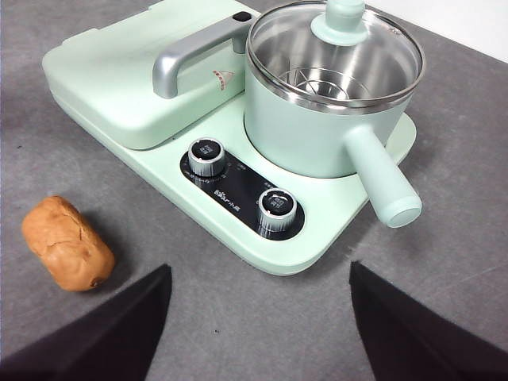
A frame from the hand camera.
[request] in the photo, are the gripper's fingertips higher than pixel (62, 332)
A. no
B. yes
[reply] B. yes
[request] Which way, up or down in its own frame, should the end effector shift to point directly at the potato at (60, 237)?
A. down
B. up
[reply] A. down
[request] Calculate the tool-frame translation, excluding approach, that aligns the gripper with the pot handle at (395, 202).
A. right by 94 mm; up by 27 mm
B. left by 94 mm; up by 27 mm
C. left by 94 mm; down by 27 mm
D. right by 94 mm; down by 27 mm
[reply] D. right by 94 mm; down by 27 mm
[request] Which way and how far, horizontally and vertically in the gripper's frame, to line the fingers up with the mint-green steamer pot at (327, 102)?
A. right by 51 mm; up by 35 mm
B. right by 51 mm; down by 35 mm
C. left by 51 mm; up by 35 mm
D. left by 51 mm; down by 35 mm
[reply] A. right by 51 mm; up by 35 mm
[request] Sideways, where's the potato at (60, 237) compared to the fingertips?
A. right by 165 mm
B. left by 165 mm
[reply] B. left by 165 mm
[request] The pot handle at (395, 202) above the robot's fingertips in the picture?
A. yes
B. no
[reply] A. yes
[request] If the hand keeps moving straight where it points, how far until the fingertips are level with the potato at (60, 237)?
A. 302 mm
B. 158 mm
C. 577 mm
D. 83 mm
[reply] B. 158 mm
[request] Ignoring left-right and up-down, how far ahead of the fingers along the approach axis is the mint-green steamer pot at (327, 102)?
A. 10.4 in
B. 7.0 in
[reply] B. 7.0 in
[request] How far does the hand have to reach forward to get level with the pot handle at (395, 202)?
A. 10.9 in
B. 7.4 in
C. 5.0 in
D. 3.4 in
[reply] C. 5.0 in
